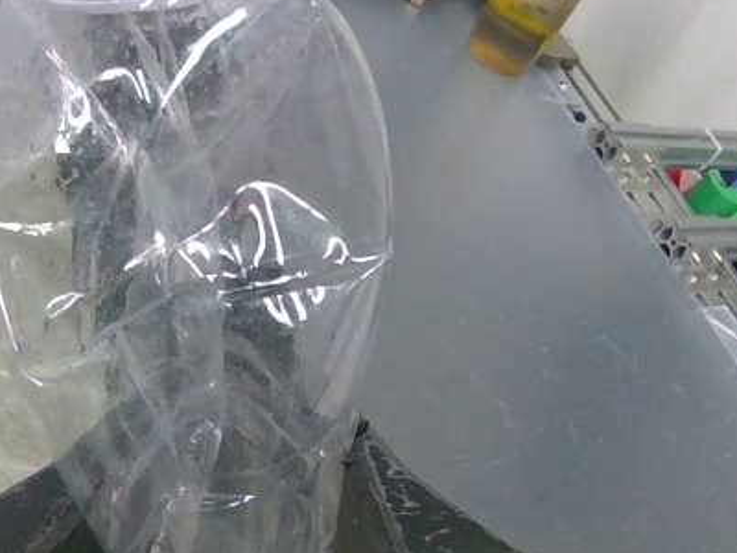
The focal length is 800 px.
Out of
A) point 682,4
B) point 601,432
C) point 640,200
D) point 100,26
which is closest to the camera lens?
point 100,26

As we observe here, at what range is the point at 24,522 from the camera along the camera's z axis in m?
0.084

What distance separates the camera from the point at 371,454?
0.380 feet

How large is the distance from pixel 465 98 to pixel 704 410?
0.338 m

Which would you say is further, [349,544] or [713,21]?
[713,21]

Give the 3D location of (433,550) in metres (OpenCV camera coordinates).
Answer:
(0.007, 0.029, 0.082)

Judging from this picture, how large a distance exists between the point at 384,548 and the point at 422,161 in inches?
23.67

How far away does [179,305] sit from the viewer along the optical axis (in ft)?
0.291

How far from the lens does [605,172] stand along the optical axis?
2.562 feet

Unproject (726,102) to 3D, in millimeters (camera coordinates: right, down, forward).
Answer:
(753, -365, 1806)

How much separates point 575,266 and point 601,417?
14.5 centimetres

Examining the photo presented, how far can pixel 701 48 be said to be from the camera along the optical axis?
176.4cm

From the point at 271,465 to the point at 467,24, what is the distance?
0.806 meters

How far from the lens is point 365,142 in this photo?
10.3cm

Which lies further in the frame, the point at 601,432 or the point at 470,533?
the point at 601,432

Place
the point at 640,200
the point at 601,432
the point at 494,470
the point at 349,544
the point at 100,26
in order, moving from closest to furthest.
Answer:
the point at 100,26 → the point at 349,544 → the point at 494,470 → the point at 601,432 → the point at 640,200

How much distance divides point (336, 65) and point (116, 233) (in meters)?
0.033

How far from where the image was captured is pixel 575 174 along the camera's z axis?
2.493 feet

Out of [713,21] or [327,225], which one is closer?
[327,225]

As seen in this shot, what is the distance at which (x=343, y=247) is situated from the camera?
0.101m

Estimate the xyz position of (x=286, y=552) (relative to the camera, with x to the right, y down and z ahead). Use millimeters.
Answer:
(-12, 39, 110)

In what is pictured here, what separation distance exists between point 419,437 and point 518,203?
0.892 ft

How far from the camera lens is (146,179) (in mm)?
84
